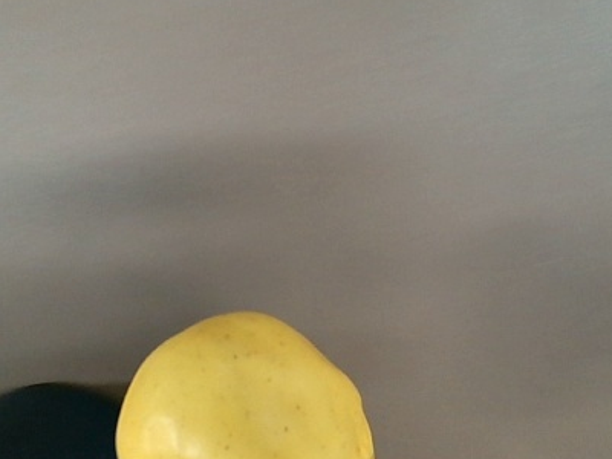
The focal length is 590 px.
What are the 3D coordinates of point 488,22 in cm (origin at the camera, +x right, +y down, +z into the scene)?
(7.8, -8.8, 26.0)

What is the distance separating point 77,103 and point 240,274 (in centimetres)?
11.5

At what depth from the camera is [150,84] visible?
0.285 meters

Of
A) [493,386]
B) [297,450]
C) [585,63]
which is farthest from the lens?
[493,386]

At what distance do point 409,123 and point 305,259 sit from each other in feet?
0.261

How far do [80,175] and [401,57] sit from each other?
0.540ft

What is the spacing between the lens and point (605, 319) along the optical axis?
27.5 centimetres

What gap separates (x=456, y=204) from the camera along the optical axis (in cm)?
27.5

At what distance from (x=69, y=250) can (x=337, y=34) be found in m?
0.170

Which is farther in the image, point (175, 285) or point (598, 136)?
point (175, 285)

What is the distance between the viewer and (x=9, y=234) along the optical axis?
0.306m

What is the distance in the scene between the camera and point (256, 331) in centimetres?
13.8

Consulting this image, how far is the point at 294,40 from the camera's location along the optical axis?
0.273 meters

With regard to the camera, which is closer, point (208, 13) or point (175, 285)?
point (208, 13)

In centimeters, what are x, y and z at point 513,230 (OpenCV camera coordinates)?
(9.5, 0.1, 27.3)

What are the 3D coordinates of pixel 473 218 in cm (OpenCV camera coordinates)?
(7.7, -0.5, 27.5)

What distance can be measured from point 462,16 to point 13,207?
23.6 centimetres

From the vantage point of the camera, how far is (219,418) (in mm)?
121

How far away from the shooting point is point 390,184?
0.910 ft

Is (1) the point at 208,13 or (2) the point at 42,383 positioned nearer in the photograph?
(1) the point at 208,13

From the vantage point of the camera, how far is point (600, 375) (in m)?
0.280

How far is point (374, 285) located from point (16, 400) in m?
0.194

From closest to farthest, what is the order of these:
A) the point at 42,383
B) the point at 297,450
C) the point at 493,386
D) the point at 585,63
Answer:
the point at 297,450
the point at 585,63
the point at 493,386
the point at 42,383
